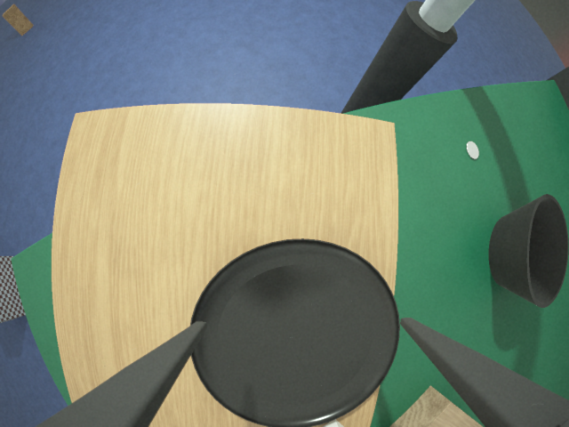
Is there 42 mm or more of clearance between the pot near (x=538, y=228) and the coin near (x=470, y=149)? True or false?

True

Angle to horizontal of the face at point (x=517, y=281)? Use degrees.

Approximately 76 degrees

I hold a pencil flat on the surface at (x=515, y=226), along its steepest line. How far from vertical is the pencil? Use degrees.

Approximately 14 degrees

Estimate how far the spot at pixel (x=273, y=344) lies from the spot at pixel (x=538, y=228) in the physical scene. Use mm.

Approximately 355 mm

